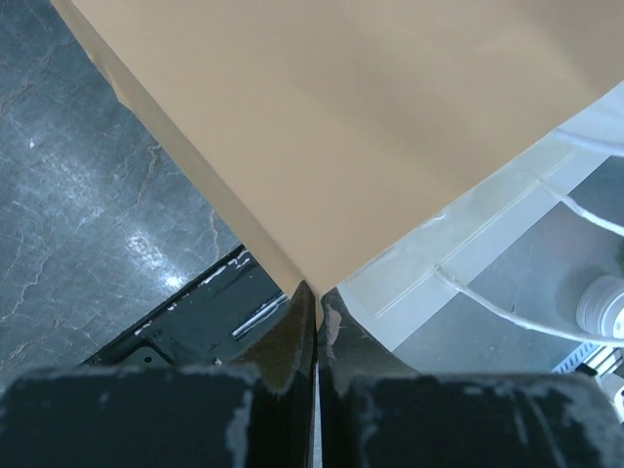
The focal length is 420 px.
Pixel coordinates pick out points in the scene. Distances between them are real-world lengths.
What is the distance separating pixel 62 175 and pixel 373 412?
351 millimetres

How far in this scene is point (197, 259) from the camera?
379 mm

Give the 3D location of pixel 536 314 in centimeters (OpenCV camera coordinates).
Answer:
(31.6, 11.3, 58.1)

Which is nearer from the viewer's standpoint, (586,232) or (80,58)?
(80,58)

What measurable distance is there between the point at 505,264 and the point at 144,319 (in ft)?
1.391

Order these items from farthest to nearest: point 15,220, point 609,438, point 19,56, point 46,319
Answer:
point 46,319 > point 15,220 > point 19,56 > point 609,438

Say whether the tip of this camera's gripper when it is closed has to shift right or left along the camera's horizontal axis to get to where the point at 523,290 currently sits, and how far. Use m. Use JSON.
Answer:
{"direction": "right", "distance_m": 0.282}

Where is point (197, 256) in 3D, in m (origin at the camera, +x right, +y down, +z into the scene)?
(-0.102, 0.020, 0.378)

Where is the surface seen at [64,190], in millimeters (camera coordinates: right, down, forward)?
(-188, -33, 323)

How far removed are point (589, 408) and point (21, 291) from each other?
39.3cm

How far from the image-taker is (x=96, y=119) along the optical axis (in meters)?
0.316

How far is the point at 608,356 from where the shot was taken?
0.679m

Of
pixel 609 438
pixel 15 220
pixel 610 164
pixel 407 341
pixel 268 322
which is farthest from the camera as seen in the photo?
pixel 610 164

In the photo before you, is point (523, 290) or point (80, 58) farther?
point (523, 290)

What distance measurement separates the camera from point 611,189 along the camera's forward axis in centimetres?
56.0

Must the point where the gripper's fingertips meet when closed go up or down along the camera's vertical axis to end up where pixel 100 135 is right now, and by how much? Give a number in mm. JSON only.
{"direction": "up", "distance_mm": 94}

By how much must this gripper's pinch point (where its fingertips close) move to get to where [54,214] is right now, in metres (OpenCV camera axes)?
(-0.199, -0.034, 0.176)

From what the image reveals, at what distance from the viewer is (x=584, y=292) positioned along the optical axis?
1.994 feet

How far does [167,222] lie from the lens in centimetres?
35.8

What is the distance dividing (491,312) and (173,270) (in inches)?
15.87

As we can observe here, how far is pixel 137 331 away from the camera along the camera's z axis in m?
0.378

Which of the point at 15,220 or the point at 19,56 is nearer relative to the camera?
the point at 19,56

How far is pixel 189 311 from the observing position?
38.9 centimetres

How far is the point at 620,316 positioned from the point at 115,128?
0.659 metres

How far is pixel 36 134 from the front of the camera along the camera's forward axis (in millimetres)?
306

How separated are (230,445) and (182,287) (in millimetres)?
370

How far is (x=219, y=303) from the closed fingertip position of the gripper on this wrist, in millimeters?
267
